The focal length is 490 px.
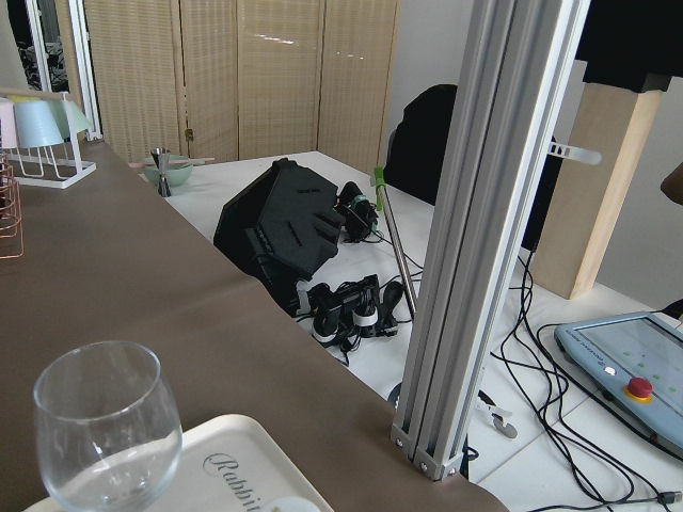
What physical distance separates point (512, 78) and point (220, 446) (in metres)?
0.40

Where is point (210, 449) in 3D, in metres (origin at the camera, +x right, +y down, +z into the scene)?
(-0.125, 0.185, 0.467)

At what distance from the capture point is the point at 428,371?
42.5 centimetres

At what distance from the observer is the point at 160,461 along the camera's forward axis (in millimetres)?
277

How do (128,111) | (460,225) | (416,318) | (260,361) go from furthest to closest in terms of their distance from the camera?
(128,111) > (260,361) > (416,318) > (460,225)

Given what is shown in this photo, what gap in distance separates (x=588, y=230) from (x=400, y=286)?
1.197ft

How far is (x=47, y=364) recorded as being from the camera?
21.88 inches

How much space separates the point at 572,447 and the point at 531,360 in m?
0.18

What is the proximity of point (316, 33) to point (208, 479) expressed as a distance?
212.2 centimetres

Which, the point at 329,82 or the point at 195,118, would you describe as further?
the point at 329,82

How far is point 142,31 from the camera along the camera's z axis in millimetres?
1645

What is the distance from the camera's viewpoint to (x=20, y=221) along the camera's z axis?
0.84 meters

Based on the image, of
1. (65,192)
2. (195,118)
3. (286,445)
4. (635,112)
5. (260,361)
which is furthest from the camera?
(195,118)

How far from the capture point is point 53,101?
987 millimetres

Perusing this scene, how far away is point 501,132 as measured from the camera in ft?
1.04

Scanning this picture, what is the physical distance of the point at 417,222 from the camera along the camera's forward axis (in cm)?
127.6

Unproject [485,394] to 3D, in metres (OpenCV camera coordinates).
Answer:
(0.206, 0.203, 0.716)

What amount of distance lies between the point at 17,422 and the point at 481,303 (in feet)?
1.49

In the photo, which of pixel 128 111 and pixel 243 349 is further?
pixel 128 111

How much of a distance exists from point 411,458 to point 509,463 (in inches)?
8.18

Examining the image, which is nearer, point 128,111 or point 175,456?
point 175,456

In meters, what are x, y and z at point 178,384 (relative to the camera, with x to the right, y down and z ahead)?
(-0.180, 0.143, 0.541)

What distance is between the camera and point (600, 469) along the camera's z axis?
0.61 meters
